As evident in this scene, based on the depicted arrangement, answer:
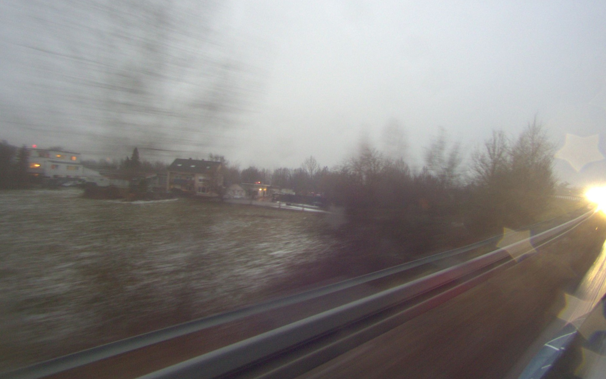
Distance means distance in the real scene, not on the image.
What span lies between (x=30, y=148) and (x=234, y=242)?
81.2 ft

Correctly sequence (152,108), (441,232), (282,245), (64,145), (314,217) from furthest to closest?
(282,245) > (314,217) > (441,232) > (152,108) > (64,145)

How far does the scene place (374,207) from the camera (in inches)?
370

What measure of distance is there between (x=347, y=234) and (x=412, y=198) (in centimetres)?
219

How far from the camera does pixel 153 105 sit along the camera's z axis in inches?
237

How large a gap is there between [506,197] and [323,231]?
15.7 metres

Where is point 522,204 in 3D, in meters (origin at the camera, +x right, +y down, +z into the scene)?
(13.48, 0.88, 20.37)

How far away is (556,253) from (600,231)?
588cm

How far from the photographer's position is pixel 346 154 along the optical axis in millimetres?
17114

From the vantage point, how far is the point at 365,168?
17.3m

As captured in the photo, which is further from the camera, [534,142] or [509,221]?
[534,142]

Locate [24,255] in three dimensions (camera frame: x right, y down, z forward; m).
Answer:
(-5.40, 1.23, 6.19)

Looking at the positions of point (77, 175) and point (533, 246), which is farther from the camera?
point (533, 246)

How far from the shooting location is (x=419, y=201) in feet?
36.0

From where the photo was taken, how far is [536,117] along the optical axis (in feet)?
94.4

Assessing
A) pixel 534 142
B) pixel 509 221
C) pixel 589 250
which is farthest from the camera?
pixel 534 142

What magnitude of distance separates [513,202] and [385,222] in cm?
1542

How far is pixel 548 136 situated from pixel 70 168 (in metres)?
34.3

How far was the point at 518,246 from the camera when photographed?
380 inches

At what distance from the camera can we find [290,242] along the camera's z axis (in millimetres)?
30833

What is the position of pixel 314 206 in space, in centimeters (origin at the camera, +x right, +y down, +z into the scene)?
(40, 59, 1179)

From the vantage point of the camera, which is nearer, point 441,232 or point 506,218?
point 441,232

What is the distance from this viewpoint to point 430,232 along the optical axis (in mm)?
9784
